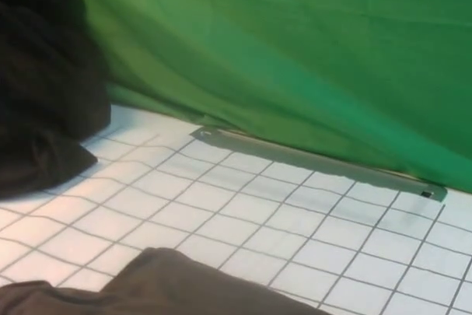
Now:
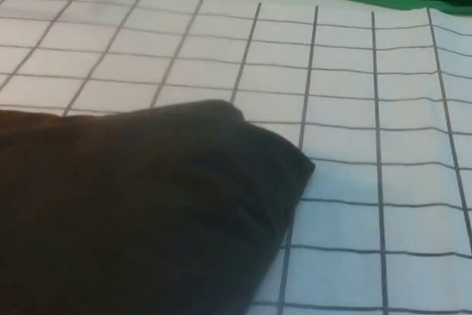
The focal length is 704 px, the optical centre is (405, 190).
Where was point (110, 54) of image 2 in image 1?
[413, 268]
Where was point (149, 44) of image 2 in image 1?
[444, 262]
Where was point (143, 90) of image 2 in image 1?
[435, 310]
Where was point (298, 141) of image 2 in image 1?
out of view
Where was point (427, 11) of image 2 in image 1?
out of view
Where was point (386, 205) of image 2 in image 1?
out of view
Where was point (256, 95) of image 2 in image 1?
out of view
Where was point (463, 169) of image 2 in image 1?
out of view
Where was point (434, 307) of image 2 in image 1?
out of view
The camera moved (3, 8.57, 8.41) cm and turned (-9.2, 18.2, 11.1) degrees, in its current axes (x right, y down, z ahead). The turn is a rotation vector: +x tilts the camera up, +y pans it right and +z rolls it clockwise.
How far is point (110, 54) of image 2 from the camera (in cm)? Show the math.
Same point in image 1: (413, 268)
Lens distortion: small
Without the rotation = (413, 268) rotated by (9.2, -18.2, -11.1) degrees = (189, 175)
Shift in y = 175 − 54 = 121 px
Pixels from centre = 175 − 190 = -15 px
Depth = (focal length × move down − pixels from centre × move ahead) / shift = (704 × 8.57 − (-15) × 8.41) / 121 = (6033.28 − (-126.15)) / 121 = 6159.43 / 121 = 50.9 cm
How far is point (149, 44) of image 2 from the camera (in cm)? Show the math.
Same point in image 1: (444, 262)
Lens distortion: small
Without the rotation = (444, 262) rotated by (9.2, -18.2, -11.1) degrees = (220, 162)
Shift in y = 162 − 44 = 118 px
Pixels from centre = 162 − 190 = -28 px
Depth = (focal length × move down − pixels from centre × move ahead) / shift = (704 × 8.57 − (-28) × 8.41) / 118 = (6033.28 − (-235.48)) / 118 = 6268.76 / 118 = 53.1 cm
